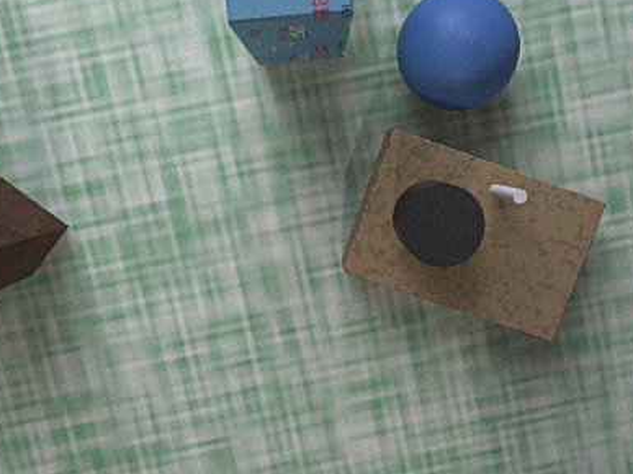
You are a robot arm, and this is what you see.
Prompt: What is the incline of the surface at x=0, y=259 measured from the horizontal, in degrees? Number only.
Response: 90

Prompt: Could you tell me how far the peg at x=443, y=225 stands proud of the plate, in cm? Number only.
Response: 2

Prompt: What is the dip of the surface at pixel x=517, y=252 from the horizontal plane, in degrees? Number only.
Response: 0

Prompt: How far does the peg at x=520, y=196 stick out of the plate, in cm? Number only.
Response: 3

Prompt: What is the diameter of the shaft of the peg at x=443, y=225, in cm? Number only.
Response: 3

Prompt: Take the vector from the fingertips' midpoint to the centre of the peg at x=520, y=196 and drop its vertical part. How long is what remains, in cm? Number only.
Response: 7

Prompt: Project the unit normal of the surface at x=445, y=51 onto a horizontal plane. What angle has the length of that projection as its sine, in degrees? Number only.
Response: 24

